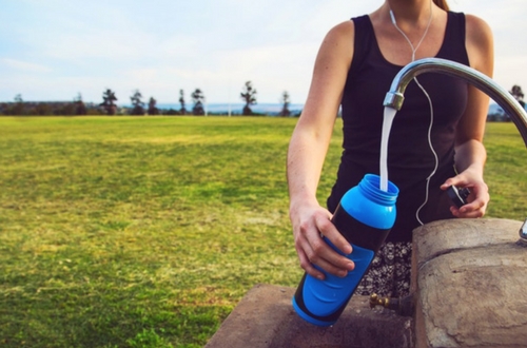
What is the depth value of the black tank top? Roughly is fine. 1.5m
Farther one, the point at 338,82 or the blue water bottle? The point at 338,82
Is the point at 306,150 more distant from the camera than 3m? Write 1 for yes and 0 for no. 0
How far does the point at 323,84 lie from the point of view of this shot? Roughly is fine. 1.5m
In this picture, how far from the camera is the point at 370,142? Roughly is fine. 1.5m
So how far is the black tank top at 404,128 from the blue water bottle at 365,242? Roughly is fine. 0.4m
